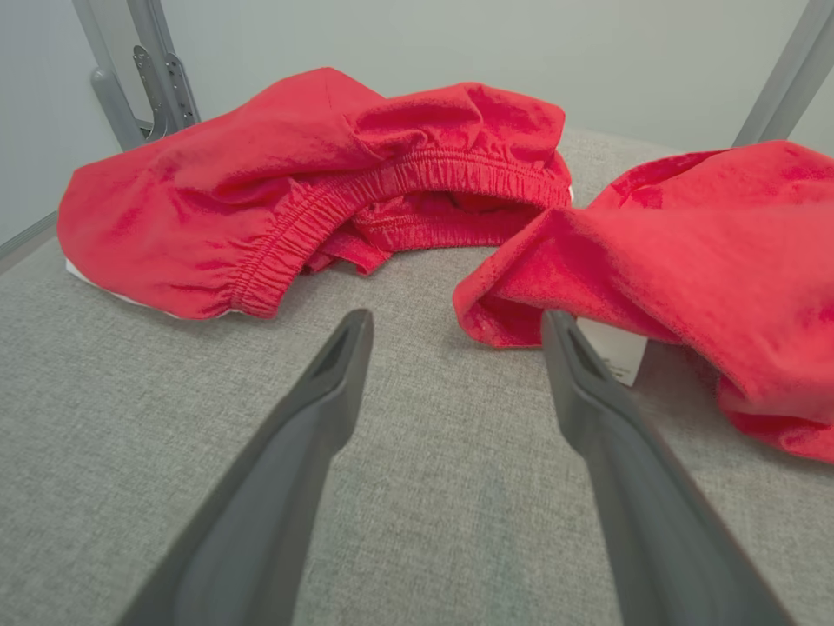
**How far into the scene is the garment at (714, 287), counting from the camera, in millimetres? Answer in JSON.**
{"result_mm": 136}

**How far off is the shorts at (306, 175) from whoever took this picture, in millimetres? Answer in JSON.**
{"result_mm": 185}

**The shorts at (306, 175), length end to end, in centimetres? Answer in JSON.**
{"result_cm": 24.7}

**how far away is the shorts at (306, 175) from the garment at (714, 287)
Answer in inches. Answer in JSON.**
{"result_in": 6.5}

